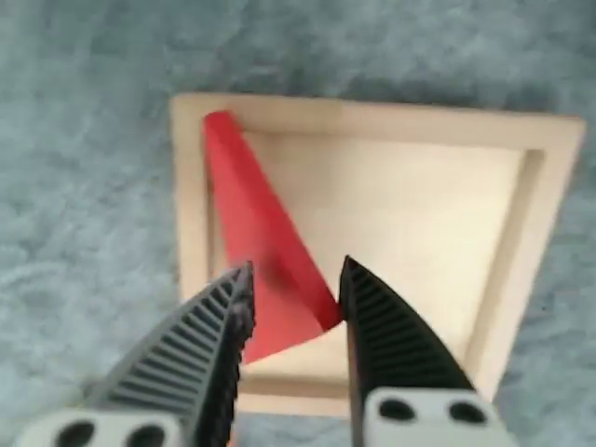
<question>What's the as-the-crow-flies distance from pixel 219,356 to pixel 101,348 in centimetres? Roughly is fine.</question>
<answer>11</answer>
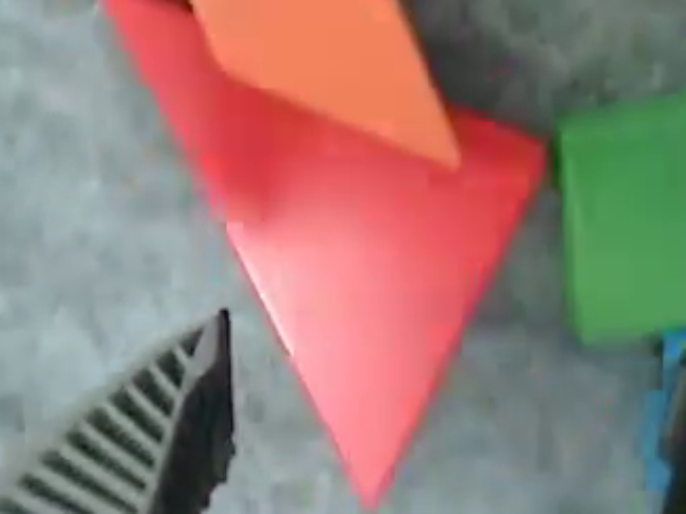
<question>What's the as-the-crow-flies distance from pixel 103,309 to the red triangle at 359,252 in centimetres? Roughly is fine.</question>
<answer>5</answer>
